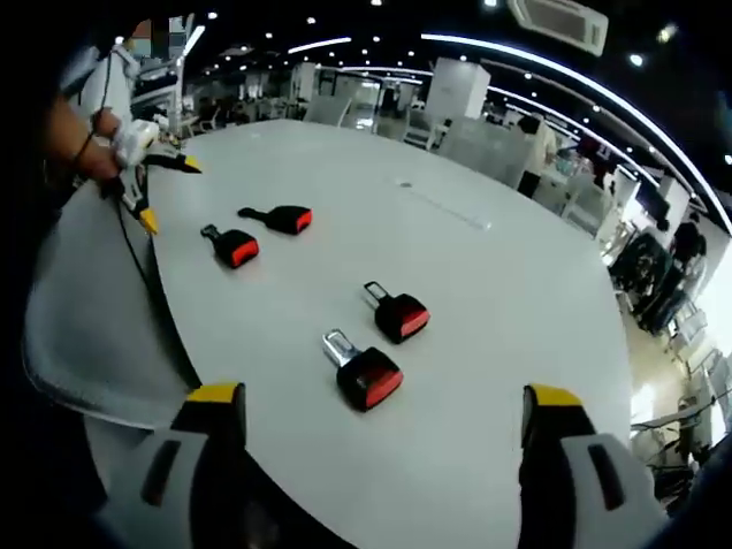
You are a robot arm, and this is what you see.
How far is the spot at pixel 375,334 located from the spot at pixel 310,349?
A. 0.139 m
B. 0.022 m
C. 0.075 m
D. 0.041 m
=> C
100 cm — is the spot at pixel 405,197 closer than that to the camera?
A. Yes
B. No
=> A
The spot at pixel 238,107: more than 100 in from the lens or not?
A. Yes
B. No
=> A
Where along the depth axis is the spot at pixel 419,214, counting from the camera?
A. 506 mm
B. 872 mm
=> A
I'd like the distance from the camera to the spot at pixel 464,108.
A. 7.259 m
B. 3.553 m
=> B
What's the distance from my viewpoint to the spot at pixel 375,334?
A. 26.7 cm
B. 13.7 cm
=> A
